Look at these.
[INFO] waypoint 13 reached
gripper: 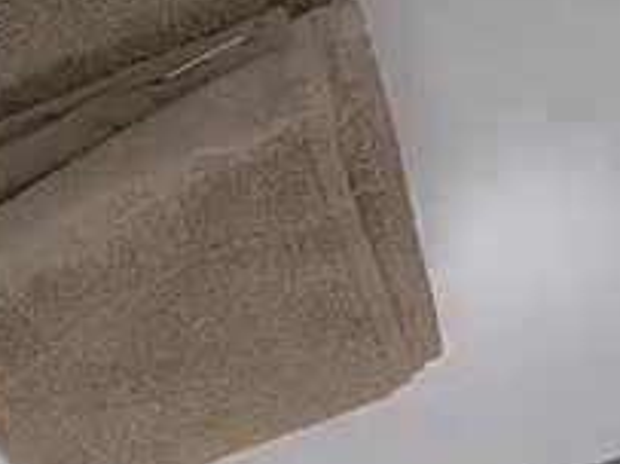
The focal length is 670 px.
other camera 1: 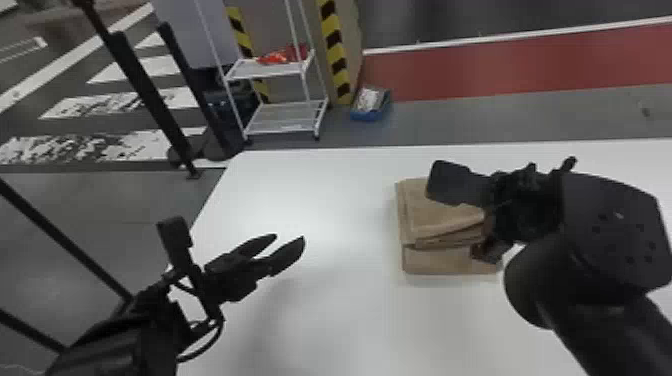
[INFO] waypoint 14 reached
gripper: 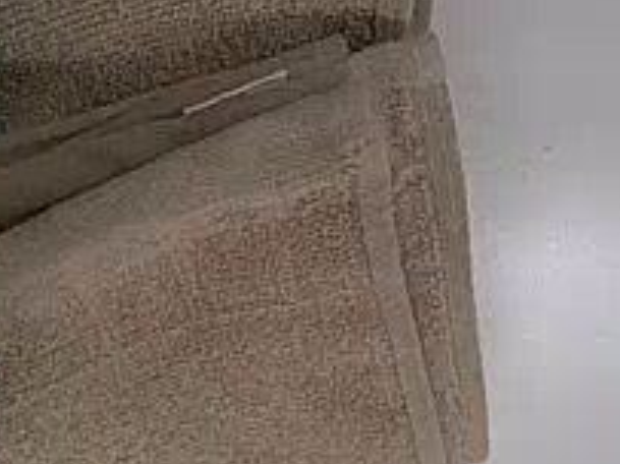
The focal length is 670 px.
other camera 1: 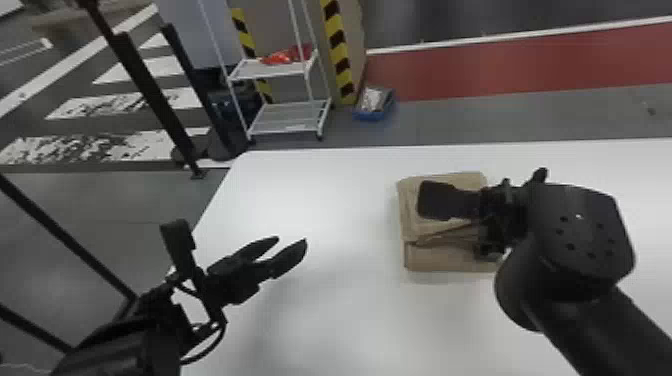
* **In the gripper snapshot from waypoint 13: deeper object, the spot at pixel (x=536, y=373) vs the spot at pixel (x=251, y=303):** the spot at pixel (x=536, y=373)
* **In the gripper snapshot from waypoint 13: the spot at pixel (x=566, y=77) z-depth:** 298 millimetres
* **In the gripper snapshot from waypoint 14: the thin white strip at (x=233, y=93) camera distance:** 178 millimetres
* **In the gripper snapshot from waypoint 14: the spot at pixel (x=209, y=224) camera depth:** 177 millimetres
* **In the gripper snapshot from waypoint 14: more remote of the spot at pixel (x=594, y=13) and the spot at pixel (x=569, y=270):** the spot at pixel (x=569, y=270)
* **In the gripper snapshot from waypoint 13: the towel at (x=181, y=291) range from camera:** 236 millimetres
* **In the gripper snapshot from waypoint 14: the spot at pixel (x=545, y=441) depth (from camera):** 317 millimetres
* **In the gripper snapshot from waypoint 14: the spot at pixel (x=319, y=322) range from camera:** 207 millimetres
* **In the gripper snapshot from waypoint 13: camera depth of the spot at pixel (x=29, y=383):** 222 millimetres
